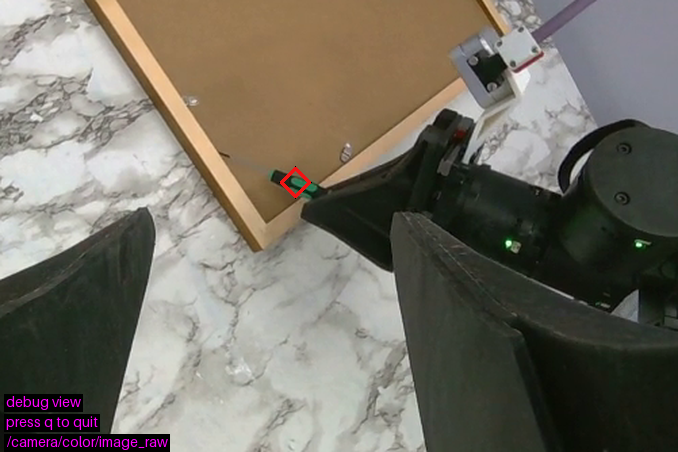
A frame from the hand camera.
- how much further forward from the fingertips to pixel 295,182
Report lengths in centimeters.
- about 16.2 centimeters
